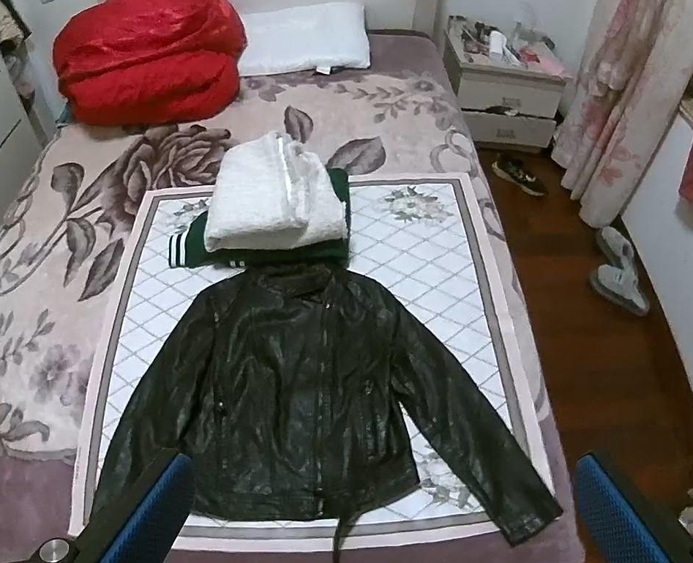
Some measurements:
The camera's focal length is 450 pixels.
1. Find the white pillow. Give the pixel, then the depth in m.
(308, 39), 1.78m
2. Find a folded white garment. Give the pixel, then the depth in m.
(271, 191), 1.05m
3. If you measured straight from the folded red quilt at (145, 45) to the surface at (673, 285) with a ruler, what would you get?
~2.24m
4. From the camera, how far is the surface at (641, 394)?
~1.40m
